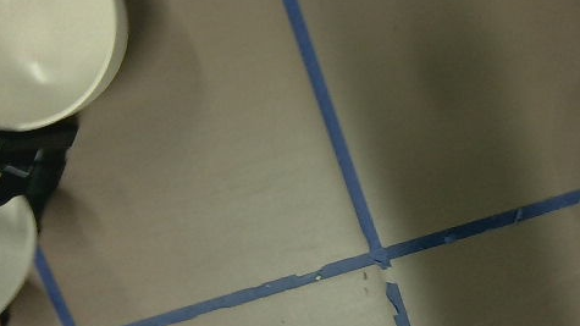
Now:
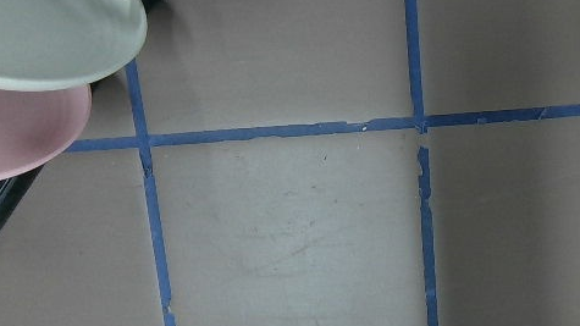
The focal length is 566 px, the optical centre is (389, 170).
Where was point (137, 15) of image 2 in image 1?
[24, 221]
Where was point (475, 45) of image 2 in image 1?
[421, 158]
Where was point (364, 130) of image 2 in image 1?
[318, 279]
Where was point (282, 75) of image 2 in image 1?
[212, 240]
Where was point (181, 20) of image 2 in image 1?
[83, 205]
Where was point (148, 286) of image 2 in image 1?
out of view
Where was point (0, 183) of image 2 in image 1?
out of view
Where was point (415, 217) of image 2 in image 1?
out of view
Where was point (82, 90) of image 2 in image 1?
out of view
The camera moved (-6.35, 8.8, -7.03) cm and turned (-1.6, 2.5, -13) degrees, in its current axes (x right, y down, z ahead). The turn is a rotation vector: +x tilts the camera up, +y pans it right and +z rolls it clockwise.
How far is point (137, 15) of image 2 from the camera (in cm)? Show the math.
Match in image 1: (24, 221)
Lens distortion: small
Without the rotation = (24, 221) rotated by (1.6, -2.5, 13) degrees = (-12, 118)
Disparity in x = -12 − 137 = -149 px
Pixels from centre = -12 − 389 = -401 px
Depth = (focal length × move right − pixels from centre × move ahead) ÷ disparity = (566 × (-6.35) − (-401) × (-7.03)) ÷ (-149) = (-3594.1 − 2819.03) ÷ (-149) = -6413.13 ÷ (-149) = 43.0 cm
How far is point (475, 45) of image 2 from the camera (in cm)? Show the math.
Match in image 1: (421, 158)
Lens distortion: small
Without the rotation = (421, 158) rotated by (1.6, -2.5, 13) degrees = (400, 147)
Disparity in y = 147 − 45 = 102 px
Pixels from centre = 147 − 170 = -23 px
Depth = (focal length × move down − pixels from centre × move ahead) ÷ disparity = (566 × 8.8 − (-23) × (-7.03)) ÷ 102 = (4980.8 − 161.69) ÷ 102 = 4819.11 ÷ 102 = 47.2 cm
